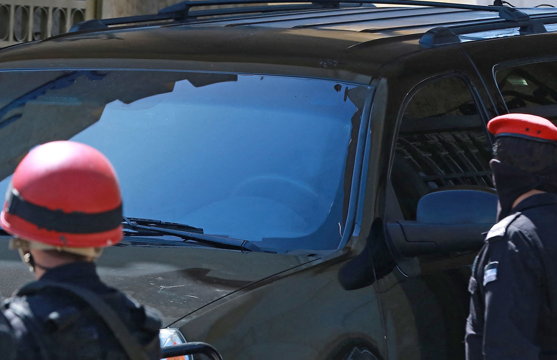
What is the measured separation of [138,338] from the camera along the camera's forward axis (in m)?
4.25

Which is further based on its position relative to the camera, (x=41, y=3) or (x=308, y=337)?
(x=41, y=3)

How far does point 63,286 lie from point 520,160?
278cm

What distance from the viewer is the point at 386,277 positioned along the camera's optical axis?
7121 mm

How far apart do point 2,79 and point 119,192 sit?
15.4 ft

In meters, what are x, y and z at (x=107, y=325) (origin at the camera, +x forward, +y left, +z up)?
(4.17, 0.29, -0.25)

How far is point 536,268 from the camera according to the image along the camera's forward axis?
21.2 ft

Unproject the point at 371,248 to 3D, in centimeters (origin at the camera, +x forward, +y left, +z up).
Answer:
(715, -27, -20)

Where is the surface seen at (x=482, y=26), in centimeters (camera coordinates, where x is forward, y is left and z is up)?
(893, -73, 55)

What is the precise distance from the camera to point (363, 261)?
23.1 ft

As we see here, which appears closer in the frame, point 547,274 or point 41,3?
point 547,274

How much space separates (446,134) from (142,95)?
102 cm

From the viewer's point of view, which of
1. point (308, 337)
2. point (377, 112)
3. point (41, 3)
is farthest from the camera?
point (41, 3)

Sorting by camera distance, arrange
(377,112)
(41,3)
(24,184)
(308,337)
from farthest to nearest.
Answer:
(41,3), (377,112), (308,337), (24,184)

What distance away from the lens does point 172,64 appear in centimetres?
841

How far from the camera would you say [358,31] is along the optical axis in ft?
28.3

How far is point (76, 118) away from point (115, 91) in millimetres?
170

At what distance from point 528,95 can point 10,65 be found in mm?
1903

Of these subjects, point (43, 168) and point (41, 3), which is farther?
point (41, 3)

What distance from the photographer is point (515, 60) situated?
886cm

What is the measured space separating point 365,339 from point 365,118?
107cm

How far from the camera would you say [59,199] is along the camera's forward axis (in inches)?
166

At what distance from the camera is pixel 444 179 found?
8112 mm
